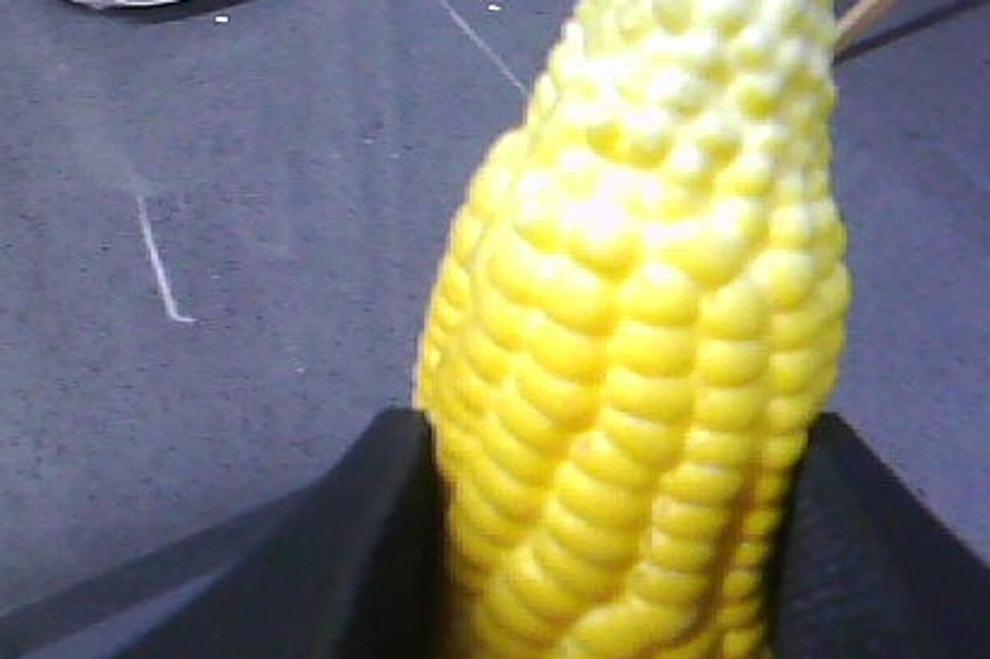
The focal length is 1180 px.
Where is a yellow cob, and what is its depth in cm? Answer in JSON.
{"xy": [631, 341], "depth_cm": 9.9}
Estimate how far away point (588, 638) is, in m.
0.11
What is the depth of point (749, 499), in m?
0.11
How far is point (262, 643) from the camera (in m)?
0.08
